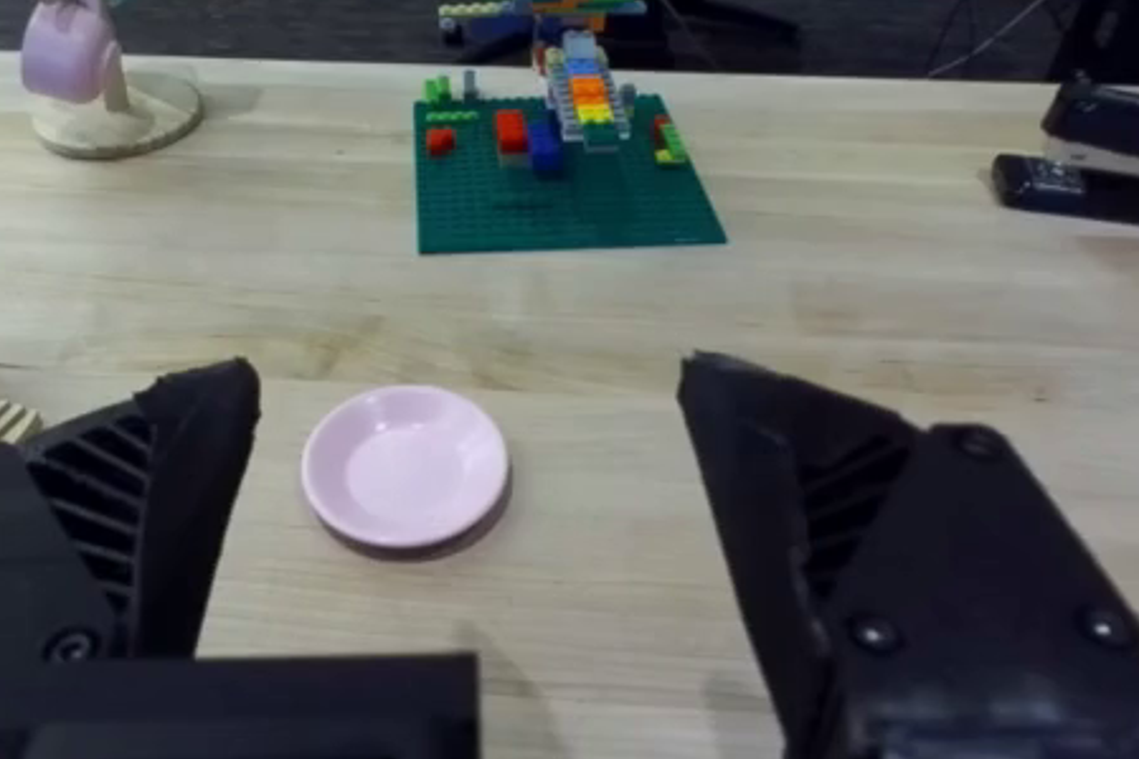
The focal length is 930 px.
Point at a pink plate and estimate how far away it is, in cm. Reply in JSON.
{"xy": [404, 470], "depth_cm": 36.1}
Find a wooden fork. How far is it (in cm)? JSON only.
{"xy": [8, 422], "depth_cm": 38.3}
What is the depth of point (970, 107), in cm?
59.2
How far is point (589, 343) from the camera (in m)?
0.42
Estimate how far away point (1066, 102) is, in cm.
47.7
